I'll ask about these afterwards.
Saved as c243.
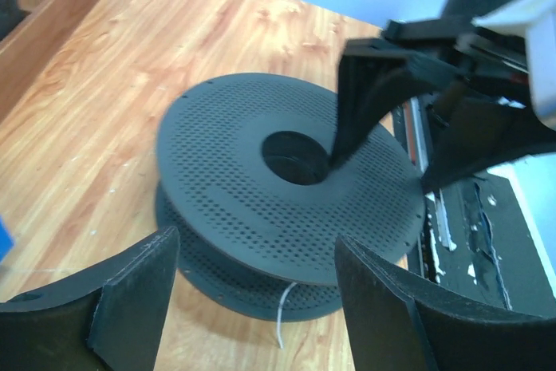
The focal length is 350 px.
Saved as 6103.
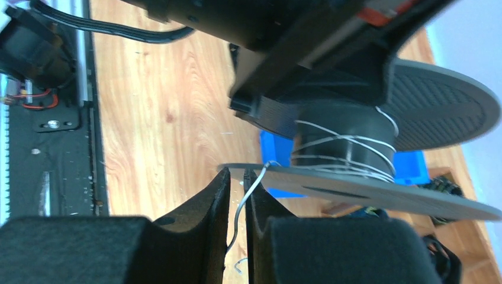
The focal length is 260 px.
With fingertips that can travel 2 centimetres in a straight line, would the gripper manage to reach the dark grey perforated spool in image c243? no
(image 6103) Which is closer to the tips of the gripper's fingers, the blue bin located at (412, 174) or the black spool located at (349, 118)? black spool
